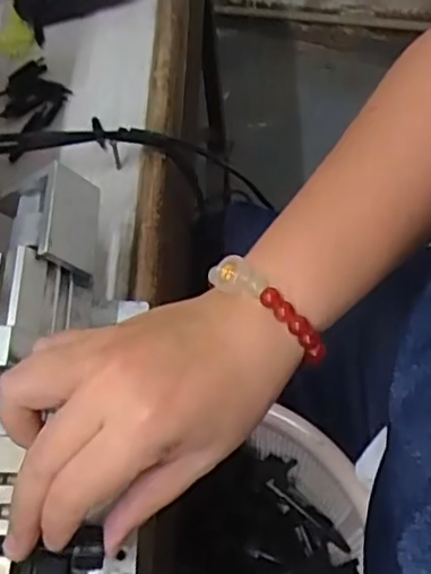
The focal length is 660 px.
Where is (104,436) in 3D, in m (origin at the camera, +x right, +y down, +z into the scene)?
(-0.044, 0.059, 0.273)

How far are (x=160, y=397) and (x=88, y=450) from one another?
3.5 centimetres

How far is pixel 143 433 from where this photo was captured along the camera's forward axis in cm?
27.2

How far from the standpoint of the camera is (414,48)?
371 mm

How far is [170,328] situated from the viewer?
0.303 metres

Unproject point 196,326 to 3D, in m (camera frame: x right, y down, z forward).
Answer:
(-0.009, 0.017, 0.303)

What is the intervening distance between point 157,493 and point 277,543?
0.294 metres

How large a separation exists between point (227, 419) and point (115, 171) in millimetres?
254

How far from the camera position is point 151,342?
0.297 m

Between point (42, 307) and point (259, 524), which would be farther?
point (259, 524)

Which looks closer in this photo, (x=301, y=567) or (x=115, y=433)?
(x=115, y=433)

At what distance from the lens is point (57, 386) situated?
0.960 feet

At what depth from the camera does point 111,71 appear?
0.529 meters

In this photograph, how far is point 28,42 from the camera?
56.1 centimetres

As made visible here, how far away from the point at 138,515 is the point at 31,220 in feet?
0.558

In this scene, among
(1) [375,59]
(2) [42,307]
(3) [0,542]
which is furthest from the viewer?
(1) [375,59]

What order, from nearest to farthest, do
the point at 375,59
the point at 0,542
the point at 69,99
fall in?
the point at 0,542 < the point at 69,99 < the point at 375,59

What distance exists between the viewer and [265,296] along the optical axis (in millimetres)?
311

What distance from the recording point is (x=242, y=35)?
1.465 meters

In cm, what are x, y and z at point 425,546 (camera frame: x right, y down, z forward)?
(7.5, 9.1, 24.5)

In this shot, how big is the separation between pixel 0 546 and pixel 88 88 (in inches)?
13.66

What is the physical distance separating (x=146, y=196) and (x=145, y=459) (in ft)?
0.767
